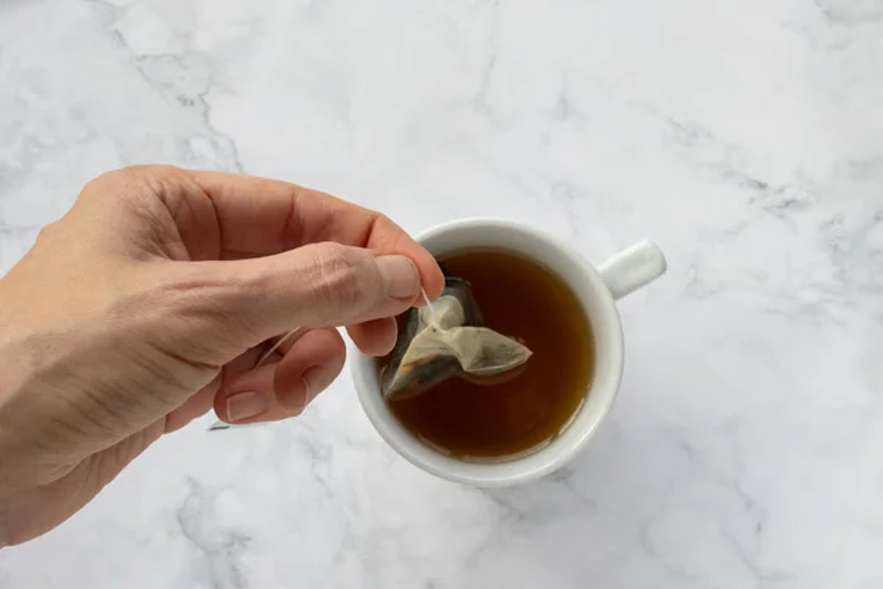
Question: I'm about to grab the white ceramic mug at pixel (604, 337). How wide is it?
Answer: 8.2 centimetres, roughly.

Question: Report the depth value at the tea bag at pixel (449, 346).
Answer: The depth is 45.3 centimetres.

